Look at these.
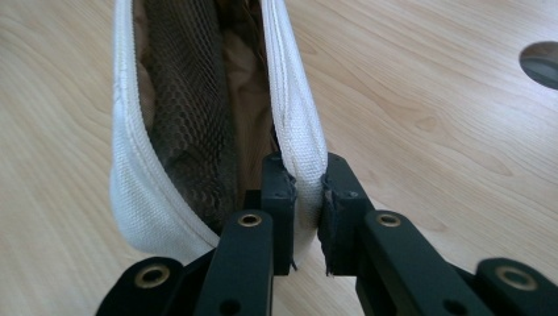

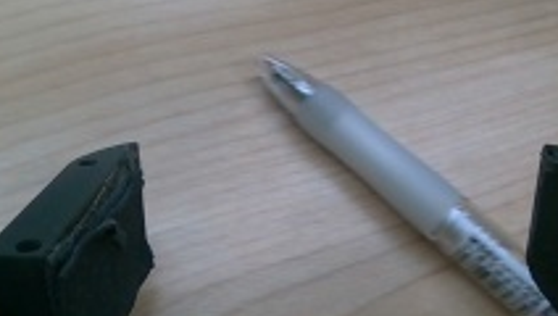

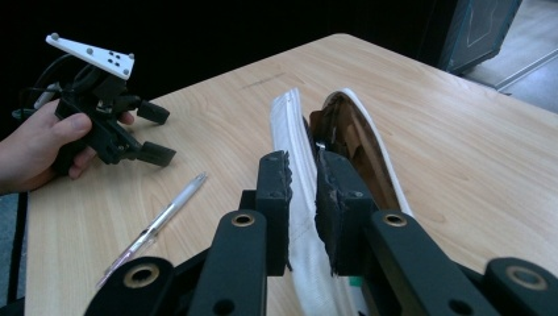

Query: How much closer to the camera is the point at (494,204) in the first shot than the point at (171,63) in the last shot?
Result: 71.8 centimeters
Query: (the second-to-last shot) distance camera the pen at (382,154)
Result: 12.2 centimeters
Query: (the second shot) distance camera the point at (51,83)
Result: 12.7 centimeters
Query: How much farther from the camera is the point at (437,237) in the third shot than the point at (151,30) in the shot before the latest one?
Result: 11.7 centimeters
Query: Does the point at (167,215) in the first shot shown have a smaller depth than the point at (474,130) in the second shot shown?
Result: yes
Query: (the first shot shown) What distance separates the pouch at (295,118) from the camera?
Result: 9.1 centimeters
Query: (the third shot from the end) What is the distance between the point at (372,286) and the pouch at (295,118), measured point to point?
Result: 5.2 centimeters
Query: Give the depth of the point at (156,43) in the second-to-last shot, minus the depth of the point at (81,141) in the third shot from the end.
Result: -8.6 centimeters
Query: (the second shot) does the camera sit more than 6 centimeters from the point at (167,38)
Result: yes
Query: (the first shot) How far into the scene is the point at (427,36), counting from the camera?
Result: 23.7 centimeters
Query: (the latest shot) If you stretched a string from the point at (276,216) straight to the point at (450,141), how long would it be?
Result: 33.8 centimeters
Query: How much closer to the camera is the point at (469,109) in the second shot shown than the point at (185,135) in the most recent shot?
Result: 25.5 centimeters
